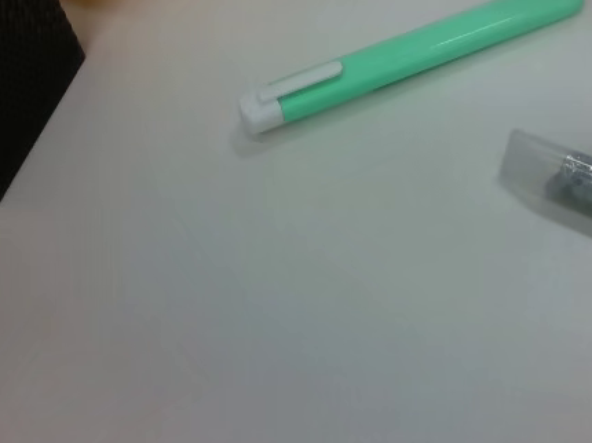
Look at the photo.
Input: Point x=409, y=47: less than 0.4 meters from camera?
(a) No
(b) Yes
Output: b
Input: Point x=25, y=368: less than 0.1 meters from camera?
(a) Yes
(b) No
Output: b
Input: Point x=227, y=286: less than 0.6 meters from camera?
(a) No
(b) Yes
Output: b
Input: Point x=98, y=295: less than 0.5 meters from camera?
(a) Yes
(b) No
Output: a
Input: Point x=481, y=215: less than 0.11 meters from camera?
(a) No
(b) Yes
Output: a
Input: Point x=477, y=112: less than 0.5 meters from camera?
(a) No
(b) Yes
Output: b
